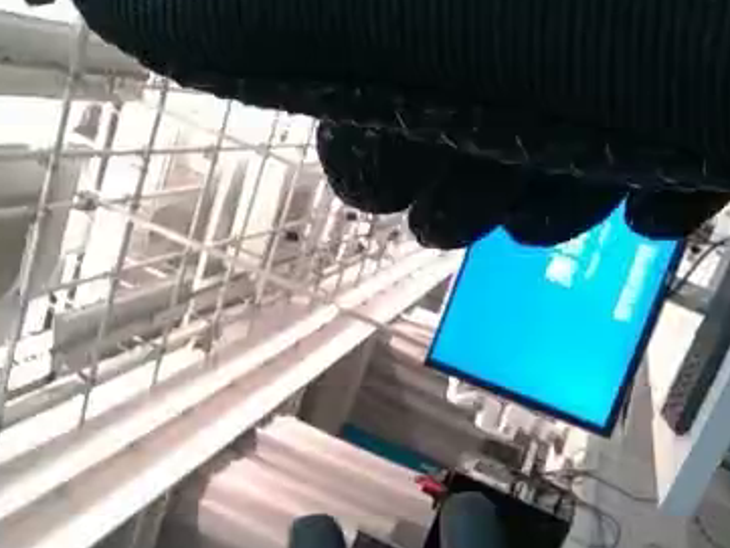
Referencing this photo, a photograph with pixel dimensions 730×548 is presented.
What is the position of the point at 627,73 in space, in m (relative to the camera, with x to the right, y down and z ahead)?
(0.019, -0.014, 0.058)

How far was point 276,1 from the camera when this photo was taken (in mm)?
69

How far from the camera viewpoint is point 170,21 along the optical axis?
7.4 cm

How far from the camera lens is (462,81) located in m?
0.06

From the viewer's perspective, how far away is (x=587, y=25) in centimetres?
5.8

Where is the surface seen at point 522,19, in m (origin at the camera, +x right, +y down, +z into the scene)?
(0.012, -0.019, 0.060)

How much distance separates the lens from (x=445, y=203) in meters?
0.10

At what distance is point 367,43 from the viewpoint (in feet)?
0.22

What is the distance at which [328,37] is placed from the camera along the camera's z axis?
67 millimetres

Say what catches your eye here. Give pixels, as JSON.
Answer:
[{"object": "blue screen", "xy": [559, 310]}]

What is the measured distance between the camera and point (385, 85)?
0.222 feet
